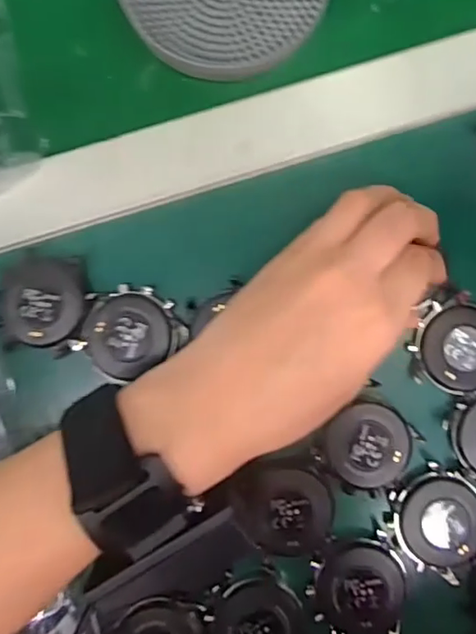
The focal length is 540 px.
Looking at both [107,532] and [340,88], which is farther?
[340,88]

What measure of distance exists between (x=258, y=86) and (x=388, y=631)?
286mm

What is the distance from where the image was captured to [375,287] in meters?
0.212

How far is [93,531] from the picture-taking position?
0.671 feet

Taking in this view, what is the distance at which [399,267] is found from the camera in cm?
22.1

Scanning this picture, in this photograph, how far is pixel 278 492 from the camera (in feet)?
0.916

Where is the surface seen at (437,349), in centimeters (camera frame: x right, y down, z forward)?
(10.1, 1.6, 27.2)

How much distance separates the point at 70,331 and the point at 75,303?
0.56 inches

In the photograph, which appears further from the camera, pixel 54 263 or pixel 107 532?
pixel 54 263

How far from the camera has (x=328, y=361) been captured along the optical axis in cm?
21.2

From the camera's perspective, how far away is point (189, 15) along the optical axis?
28.3 cm

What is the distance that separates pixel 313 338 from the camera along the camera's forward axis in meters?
0.211

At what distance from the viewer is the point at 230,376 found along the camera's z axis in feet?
0.700

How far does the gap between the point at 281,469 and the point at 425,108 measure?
0.200 metres

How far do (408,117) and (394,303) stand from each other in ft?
0.393

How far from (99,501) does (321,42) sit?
0.249 metres

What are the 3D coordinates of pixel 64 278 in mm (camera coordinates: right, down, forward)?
(-88, -20, 283)

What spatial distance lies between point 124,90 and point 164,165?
1.98 inches

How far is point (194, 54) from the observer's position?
0.284m

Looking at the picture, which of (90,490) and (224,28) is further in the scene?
(224,28)

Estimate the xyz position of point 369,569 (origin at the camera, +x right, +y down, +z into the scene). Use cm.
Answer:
(6.5, 12.3, 27.9)
